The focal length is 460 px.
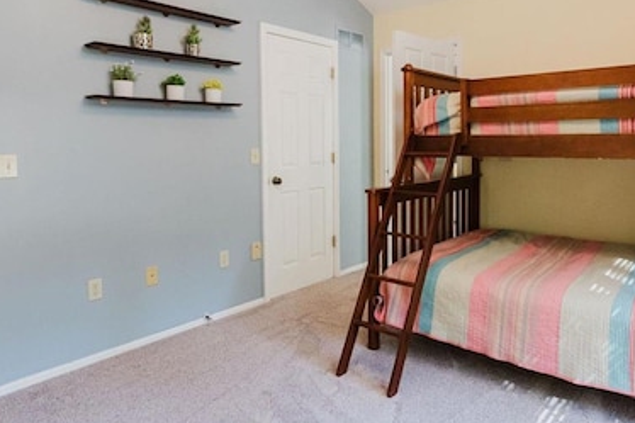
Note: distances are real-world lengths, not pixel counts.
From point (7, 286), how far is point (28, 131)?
0.76 metres

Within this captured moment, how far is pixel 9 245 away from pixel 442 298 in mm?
2146

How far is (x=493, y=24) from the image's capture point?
3.34 meters

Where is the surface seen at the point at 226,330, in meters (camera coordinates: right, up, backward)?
(-0.54, -0.73, -3.17)

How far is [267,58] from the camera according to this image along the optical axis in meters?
3.38

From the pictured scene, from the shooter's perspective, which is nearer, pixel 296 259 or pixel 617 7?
pixel 617 7

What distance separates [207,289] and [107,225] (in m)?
0.78

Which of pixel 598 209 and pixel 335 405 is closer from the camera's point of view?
pixel 335 405

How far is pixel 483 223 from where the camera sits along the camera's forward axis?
144 inches

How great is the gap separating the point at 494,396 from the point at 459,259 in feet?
2.31

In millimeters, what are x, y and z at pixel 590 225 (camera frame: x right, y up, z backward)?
(1939, -100, -3051)

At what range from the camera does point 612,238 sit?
2966 mm

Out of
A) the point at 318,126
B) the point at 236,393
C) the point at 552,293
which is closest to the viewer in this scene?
the point at 552,293

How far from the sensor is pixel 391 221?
2.87 m

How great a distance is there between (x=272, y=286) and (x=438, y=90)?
190 cm

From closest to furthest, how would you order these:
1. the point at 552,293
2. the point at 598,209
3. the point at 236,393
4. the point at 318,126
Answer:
the point at 552,293 < the point at 236,393 < the point at 598,209 < the point at 318,126

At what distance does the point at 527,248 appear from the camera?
2.74 metres

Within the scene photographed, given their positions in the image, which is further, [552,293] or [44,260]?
[44,260]

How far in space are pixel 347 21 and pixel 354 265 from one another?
2.17 meters

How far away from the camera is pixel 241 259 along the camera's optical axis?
3474 millimetres

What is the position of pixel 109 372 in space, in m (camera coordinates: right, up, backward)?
(-1.05, -0.82, -2.75)

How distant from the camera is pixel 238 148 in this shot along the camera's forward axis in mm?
3330

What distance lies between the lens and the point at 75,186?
2730 millimetres
